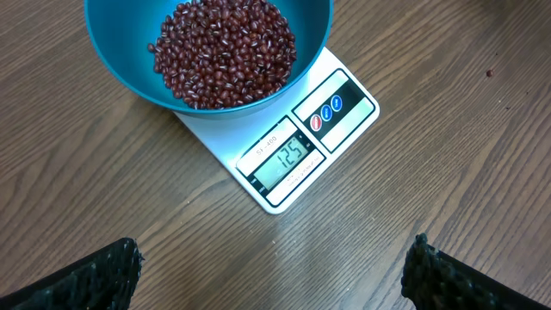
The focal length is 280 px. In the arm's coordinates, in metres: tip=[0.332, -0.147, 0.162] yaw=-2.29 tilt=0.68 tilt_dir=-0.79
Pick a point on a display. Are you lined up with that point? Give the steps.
Display: pixel (284, 159)
Spot straight below the gripper: (265, 232)
Offset right in the picture ≈ 0.016 m
Offset up in the picture ≈ 0.066 m
Picture right, in the arm's axes = (cos(yaw), sin(yaw)) = (cos(-2.29), sin(-2.29)) = (-0.659, -0.752)
Picture up, in the arm's axes = (-sin(yaw), cos(yaw)) = (0.752, -0.659)
Move = offset right * picture right + offset up * picture up = 0.016 * (-0.659, -0.752) + 0.066 * (0.752, -0.659) = (0.039, -0.056) m
Goal = tip + move = (0.332, -0.147) + (0.039, -0.056) = (0.371, -0.203) m
Length of the move = sqrt(0.039^2 + (-0.056)^2) = 0.068 m
Lined up (within 0.02 m)? 0.068 >= 0.02, so no
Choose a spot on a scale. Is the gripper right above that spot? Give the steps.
Scale: pixel (344, 113)
Spot straight below the gripper: (265, 232)
Offset right in the picture ≈ 0.075 m
Offset up in the picture ≈ 0.113 m
Picture right, in the arm's axes = (cos(yaw), sin(yaw)) = (cos(-2.29), sin(-2.29)) = (-0.659, -0.752)
Picture up, in the arm's axes = (-sin(yaw), cos(yaw)) = (0.752, -0.659)
Move = offset right * picture right + offset up * picture up = 0.075 * (-0.659, -0.752) + 0.113 * (0.752, -0.659) = (0.036, -0.131) m
Goal = tip + move = (0.332, -0.147) + (0.036, -0.131) = (0.368, -0.278) m
Length of the move = sqrt(0.036^2 + (-0.131)^2) = 0.136 m
Lined up (within 0.02 m)? 0.136 >= 0.02, so no
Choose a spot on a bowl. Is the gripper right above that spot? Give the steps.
Bowl: pixel (130, 52)
Spot straight below the gripper: (265, 232)
Offset right in the picture ≈ -0.110 m
Offset up in the picture ≈ 0.139 m
Picture right, in the arm's axes = (cos(yaw), sin(yaw)) = (cos(-2.29), sin(-2.29)) = (-0.659, -0.752)
Picture up, in the arm's axes = (-sin(yaw), cos(yaw)) = (0.752, -0.659)
Move = offset right * picture right + offset up * picture up = -0.110 * (-0.659, -0.752) + 0.139 * (0.752, -0.659) = (0.177, -0.009) m
Goal = tip + move = (0.332, -0.147) + (0.177, -0.009) = (0.509, -0.156) m
Length of the move = sqrt(0.177^2 + (-0.009)^2) = 0.177 m
Lined up (within 0.02 m)? 0.177 >= 0.02, so no
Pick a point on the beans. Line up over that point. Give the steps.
Beans: pixel (225, 46)
Spot straight below the gripper: (265, 232)
Offset right in the picture ≈ -0.037 m
Offset up in the picture ≈ 0.153 m
Picture right, in the arm's axes = (cos(yaw), sin(yaw)) = (cos(-2.29), sin(-2.29)) = (-0.659, -0.752)
Picture up, in the arm's axes = (-sin(yaw), cos(yaw)) = (0.752, -0.659)
Move = offset right * picture right + offset up * picture up = -0.037 * (-0.659, -0.752) + 0.153 * (0.752, -0.659) = (0.139, -0.073) m
Goal = tip + move = (0.332, -0.147) + (0.139, -0.073) = (0.471, -0.220) m
Length of the move = sqrt(0.139^2 + (-0.073)^2) = 0.157 m
Already lined up (within 0.02 m)? 0.157 >= 0.02, so no
